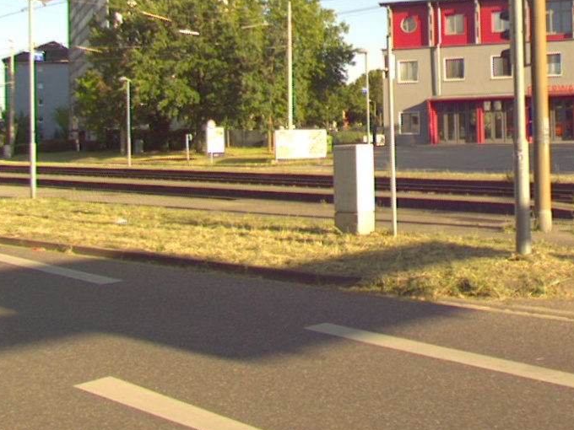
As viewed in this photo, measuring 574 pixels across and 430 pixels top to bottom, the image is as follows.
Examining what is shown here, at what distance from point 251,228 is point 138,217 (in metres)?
3.47

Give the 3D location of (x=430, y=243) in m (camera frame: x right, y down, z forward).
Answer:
(1.74, 0.33, 10.06)

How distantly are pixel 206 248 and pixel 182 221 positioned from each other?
396 cm

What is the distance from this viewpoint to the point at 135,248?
10787 mm

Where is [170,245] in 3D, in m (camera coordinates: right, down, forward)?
(-1.39, 0.35, 10.87)

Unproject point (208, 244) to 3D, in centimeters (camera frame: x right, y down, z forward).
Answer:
(-93, 33, 1068)

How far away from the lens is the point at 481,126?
67.7 m

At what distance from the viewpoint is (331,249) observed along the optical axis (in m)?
10.00

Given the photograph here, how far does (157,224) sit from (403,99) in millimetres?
57697

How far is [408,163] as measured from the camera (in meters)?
52.3

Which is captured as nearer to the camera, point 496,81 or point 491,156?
point 491,156

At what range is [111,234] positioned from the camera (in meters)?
12.0

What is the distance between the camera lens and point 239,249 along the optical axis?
34.0 feet

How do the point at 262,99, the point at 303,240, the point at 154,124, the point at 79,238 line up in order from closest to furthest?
the point at 303,240, the point at 79,238, the point at 262,99, the point at 154,124

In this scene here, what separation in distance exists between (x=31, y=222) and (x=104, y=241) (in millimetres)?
4107

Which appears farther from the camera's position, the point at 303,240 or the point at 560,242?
the point at 303,240

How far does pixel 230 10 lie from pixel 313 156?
27.6 m

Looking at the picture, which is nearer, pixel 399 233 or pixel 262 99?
pixel 399 233

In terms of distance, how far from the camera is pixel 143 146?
3224 inches

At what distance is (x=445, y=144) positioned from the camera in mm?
69146

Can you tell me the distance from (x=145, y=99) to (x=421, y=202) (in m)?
50.5

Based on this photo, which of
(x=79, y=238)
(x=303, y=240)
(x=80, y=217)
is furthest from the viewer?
(x=80, y=217)

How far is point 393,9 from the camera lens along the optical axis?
69.7 m
